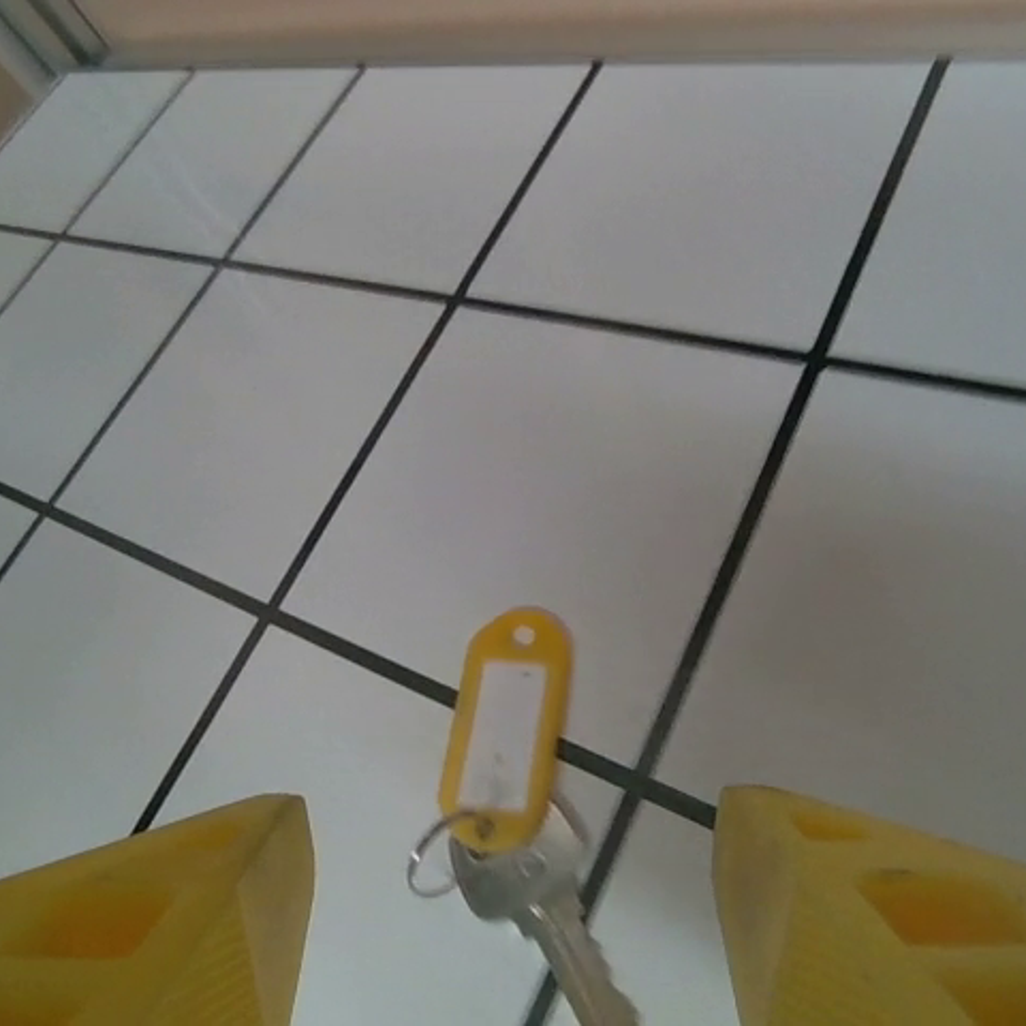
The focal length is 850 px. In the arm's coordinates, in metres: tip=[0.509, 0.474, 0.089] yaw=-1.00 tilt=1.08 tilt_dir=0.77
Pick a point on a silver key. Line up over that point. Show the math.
Silver key: at (529, 885)
Where the gripper would land: (644, 920)
Gap right in the image: about -0.021 m
Gap up in the image: about 0.008 m
Image right, in the arm's axes = (cos(yaw), sin(yaw)) = (cos(-1.00), sin(-1.00)) = (0.540, -0.841)
Image up, in the arm's axes = (-sin(yaw), cos(yaw)) = (0.841, 0.540)
Move = gap right * image right + gap up * image up = -0.021 * (0.540, -0.841) + 0.008 * (0.841, 0.540) = (-0.005, 0.022) m
Target = tip + move = (0.509, 0.474) + (-0.005, 0.022) = (0.504, 0.496) m
Distance to move = sqrt((-0.005)^2 + 0.022^2) = 0.023 m
Lined up already (within 0.02 m)? 0.023 >= 0.02, so no
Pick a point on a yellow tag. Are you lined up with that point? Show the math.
Yellow tag: at (516, 678)
Where the gripper would land: (644, 920)
Gap right in the image: about -0.022 m
Gap up in the image: about 0.047 m
Image right, in the arm's axes = (cos(yaw), sin(yaw)) = (cos(-1.00), sin(-1.00)) = (0.540, -0.841)
Image up, in the arm's axes = (-sin(yaw), cos(yaw)) = (0.841, 0.540)
Move = gap right * image right + gap up * image up = -0.022 * (0.540, -0.841) + 0.047 * (0.841, 0.540) = (0.028, 0.044) m
Target = tip + move = (0.509, 0.474) + (0.028, 0.044) = (0.537, 0.518) m
Distance to move = sqrt(0.028^2 + 0.044^2) = 0.052 m
Lined up (within 0.02 m)? 0.052 >= 0.02, so no
